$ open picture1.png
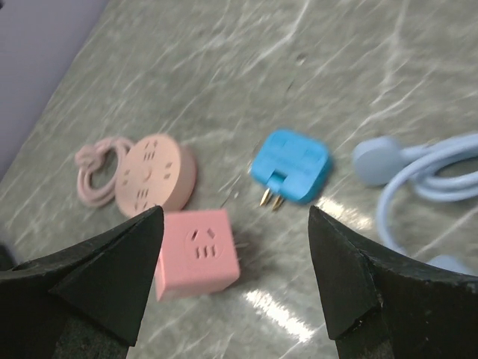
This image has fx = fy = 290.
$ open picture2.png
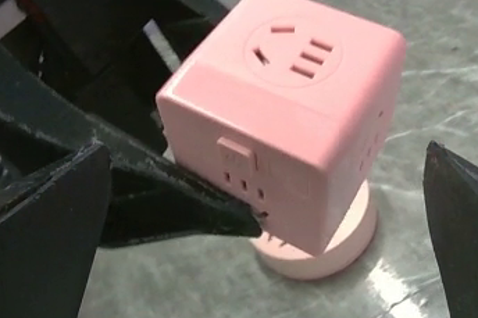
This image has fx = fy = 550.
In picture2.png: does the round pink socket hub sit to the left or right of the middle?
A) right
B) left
A) right
